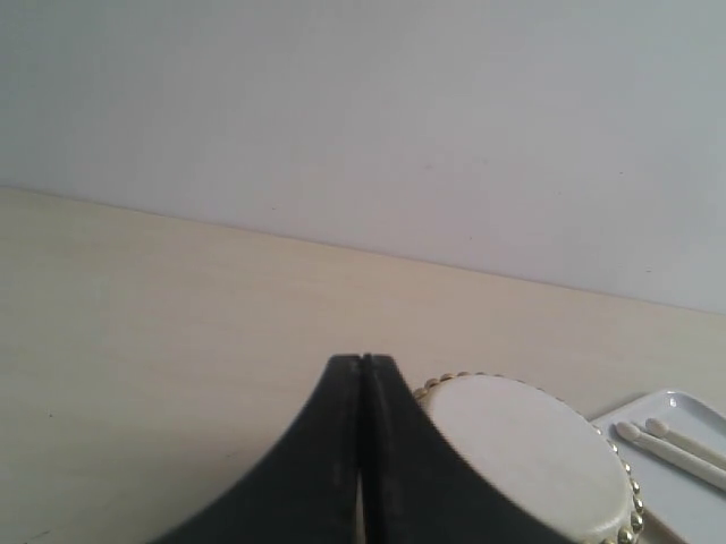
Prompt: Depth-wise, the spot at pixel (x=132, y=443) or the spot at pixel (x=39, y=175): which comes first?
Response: The spot at pixel (x=132, y=443).

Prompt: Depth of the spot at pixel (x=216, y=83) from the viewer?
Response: 599 millimeters.

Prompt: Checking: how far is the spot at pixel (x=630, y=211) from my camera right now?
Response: 691 millimeters.

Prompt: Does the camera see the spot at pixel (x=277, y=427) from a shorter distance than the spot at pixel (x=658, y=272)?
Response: Yep.

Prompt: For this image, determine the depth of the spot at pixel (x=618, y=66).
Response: 602 millimeters.

